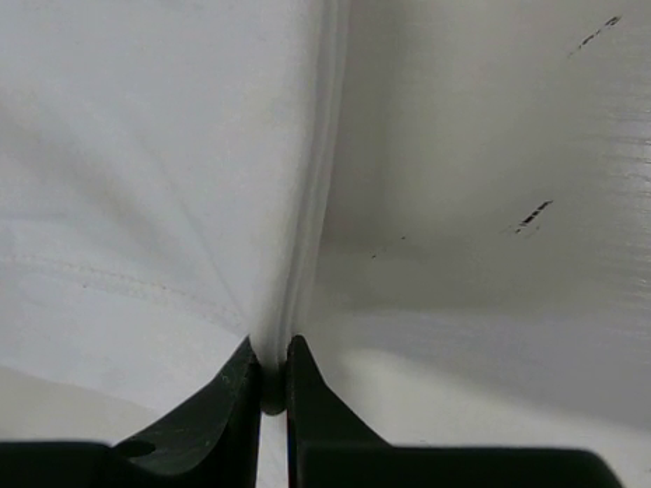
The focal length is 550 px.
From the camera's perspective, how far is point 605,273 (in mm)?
116

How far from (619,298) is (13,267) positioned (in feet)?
0.622

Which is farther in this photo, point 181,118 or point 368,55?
point 181,118

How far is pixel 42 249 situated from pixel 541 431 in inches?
6.50

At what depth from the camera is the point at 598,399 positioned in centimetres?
13.8

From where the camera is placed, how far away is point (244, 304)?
15.9cm

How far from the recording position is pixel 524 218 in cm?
11.4

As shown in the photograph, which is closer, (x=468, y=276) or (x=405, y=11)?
(x=405, y=11)

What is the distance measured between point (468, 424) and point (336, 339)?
0.047 metres

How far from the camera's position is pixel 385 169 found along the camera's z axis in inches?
4.66

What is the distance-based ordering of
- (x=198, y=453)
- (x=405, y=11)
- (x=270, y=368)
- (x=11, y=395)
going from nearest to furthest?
(x=198, y=453)
(x=405, y=11)
(x=270, y=368)
(x=11, y=395)

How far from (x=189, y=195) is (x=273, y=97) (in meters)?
0.039

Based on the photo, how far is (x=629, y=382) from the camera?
13.1cm

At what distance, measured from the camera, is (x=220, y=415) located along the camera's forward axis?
8.8 cm

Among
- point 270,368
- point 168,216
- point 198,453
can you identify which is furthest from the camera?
point 168,216

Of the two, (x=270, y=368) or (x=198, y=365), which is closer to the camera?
(x=270, y=368)

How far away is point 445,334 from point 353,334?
26 millimetres

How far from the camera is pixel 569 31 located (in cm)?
9.1

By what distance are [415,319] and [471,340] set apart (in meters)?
0.015

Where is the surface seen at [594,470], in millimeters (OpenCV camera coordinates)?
(17, 14, 34)

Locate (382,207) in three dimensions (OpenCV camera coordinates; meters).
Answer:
(0.013, -0.008, 0.125)

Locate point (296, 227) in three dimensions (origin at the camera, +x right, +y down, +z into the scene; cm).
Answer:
(-0.7, -0.4, 13.4)

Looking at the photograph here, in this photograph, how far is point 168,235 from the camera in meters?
0.152
